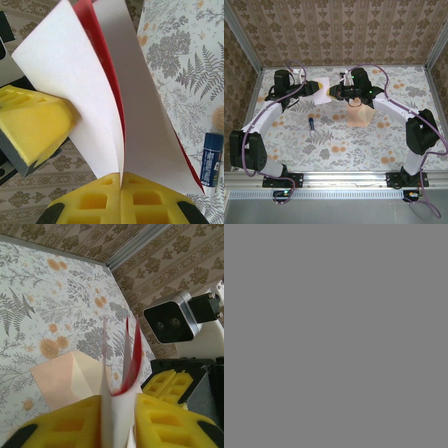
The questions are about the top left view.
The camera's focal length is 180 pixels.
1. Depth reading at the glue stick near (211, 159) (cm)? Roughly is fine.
27
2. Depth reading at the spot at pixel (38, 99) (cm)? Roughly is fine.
10
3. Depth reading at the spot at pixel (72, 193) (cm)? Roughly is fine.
7
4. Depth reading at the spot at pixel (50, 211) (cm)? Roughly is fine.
6
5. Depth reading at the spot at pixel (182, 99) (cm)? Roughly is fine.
37
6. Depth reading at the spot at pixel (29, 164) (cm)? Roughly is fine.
9
